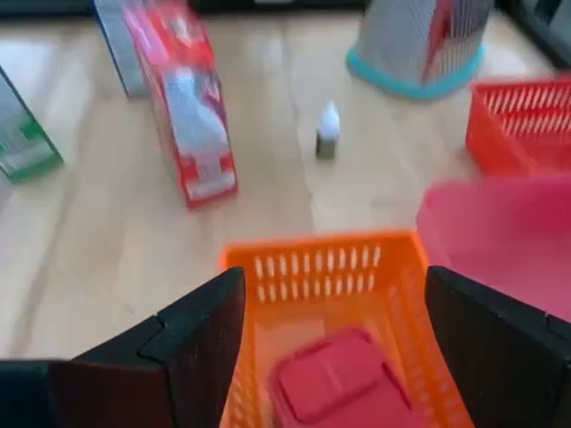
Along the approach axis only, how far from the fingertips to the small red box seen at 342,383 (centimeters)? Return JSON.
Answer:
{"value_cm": 1.8}
